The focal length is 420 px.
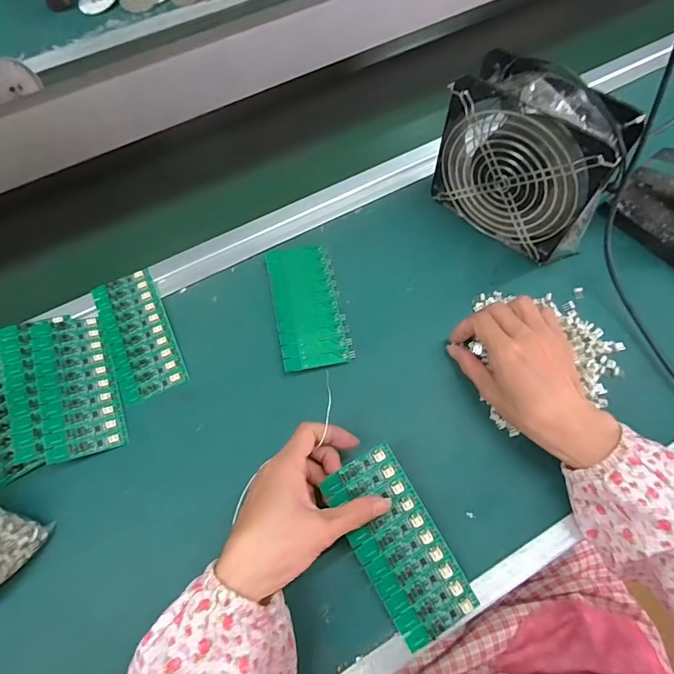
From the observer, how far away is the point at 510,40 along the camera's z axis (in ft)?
2.436

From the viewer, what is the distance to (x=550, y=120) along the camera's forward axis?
338 mm

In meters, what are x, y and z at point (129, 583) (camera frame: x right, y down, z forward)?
(-0.185, 0.219, 0.373)

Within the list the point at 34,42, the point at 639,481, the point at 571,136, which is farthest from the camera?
the point at 34,42

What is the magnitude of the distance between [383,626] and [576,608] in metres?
0.261

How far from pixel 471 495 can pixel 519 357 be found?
0.123m

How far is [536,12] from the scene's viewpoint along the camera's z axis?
27.81 inches

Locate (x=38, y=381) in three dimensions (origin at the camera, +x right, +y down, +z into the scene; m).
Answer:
(-0.274, 0.041, 0.386)

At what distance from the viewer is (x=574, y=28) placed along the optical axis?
0.710m

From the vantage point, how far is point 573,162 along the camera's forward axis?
13.46 inches

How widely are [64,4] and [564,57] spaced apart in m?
0.848

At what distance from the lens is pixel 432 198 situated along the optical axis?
484 millimetres

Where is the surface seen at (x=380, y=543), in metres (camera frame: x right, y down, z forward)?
(0.033, 0.156, 0.318)

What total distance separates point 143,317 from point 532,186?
1.301ft

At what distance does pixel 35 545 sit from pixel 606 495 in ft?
1.458

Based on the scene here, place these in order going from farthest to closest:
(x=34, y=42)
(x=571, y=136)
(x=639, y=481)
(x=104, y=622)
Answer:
(x=34, y=42), (x=104, y=622), (x=571, y=136), (x=639, y=481)

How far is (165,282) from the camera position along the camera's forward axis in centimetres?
45.7

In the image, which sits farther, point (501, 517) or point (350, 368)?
point (350, 368)

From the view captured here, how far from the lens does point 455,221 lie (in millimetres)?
476

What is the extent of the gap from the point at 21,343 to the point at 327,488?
1.067ft

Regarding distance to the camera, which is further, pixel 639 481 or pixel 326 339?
pixel 326 339

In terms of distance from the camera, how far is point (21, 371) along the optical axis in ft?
1.291

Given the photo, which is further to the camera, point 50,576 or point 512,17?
point 512,17
